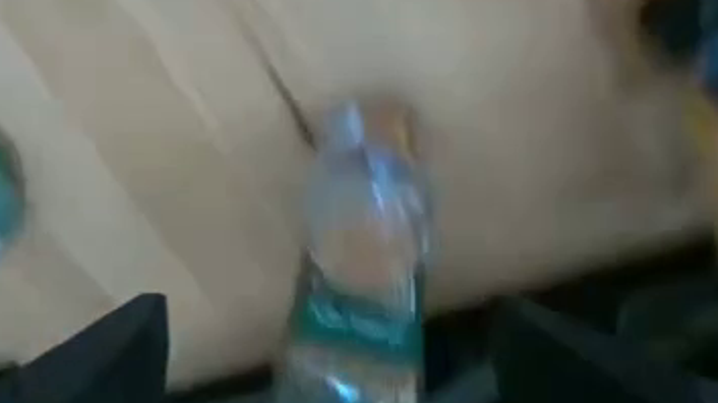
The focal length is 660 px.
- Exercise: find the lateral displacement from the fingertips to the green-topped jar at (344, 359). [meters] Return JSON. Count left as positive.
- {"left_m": -0.010}
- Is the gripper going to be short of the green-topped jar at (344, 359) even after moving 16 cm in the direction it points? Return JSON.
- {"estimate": false}
